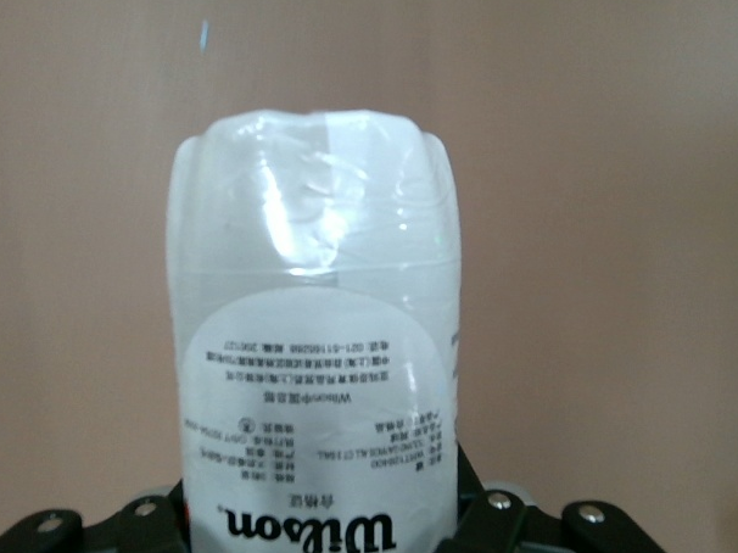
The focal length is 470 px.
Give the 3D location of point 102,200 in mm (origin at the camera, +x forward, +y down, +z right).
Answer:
(249, -41, -142)

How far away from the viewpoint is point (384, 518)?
3.94 inches

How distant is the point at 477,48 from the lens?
0.283m

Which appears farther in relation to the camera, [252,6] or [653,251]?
[653,251]

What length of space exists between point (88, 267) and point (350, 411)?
21.5 cm

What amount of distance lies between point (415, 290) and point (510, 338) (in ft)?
0.717

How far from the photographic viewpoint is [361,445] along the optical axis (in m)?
0.098

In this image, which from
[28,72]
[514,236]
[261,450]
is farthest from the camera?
[514,236]

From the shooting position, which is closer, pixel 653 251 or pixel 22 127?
pixel 22 127

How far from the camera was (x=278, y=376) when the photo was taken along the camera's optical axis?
0.314ft

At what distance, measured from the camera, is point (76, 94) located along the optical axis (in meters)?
0.243

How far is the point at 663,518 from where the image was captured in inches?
13.38

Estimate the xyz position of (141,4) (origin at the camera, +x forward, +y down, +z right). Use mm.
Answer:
(245, -143, -119)

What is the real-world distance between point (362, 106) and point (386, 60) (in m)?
0.031

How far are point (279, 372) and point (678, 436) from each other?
0.354m

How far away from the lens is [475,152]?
0.288 metres

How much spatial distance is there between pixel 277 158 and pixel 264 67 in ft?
0.617

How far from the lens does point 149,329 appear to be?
0.260 m

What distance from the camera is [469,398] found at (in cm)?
30.1

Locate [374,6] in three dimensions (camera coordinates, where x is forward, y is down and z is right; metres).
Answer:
(0.269, -0.155, 0.003)

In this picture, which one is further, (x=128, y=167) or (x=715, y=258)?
(x=715, y=258)

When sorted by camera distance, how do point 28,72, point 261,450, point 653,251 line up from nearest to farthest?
point 261,450 → point 28,72 → point 653,251

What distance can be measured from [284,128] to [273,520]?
8.2 centimetres
